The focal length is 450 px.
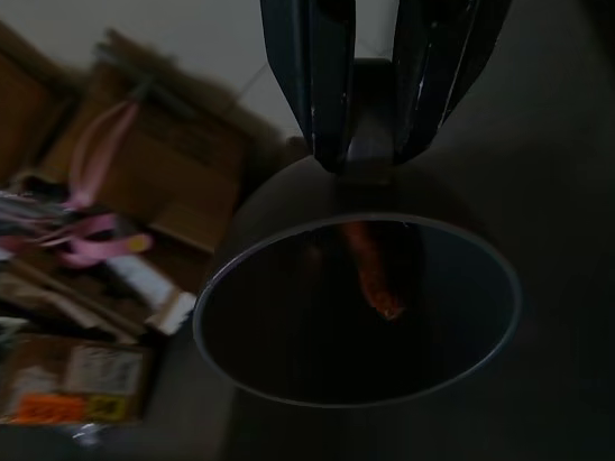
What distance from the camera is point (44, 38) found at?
93.2 cm

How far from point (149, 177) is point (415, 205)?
2.767 ft

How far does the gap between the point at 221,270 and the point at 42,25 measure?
3.400 ft

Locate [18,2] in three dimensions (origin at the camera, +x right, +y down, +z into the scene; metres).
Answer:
(-0.565, -0.446, 0.876)

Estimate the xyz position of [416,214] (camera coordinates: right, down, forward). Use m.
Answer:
(0.024, -0.003, 0.096)

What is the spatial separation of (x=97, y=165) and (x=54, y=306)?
35.1cm

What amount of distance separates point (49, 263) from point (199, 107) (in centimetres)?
44.7

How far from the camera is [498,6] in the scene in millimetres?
64

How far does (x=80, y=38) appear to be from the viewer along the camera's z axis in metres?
0.920

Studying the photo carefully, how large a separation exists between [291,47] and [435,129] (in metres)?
0.031

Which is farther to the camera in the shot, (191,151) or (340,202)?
(191,151)

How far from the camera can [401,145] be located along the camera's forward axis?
89 mm

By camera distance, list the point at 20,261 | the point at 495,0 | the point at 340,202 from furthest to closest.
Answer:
the point at 20,261, the point at 340,202, the point at 495,0

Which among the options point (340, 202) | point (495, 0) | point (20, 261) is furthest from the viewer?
point (20, 261)

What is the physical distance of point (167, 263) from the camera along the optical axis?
86.8 cm

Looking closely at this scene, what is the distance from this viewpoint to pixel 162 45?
2.974 feet

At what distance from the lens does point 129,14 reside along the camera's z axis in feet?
2.833

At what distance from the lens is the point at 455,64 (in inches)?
2.77

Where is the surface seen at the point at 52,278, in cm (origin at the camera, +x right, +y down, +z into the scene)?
(-48.7, 9.2, 86.1)

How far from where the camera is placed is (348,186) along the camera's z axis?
10.2 centimetres

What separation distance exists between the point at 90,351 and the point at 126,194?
365 mm

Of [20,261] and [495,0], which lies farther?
[20,261]

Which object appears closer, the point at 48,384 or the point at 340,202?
the point at 340,202
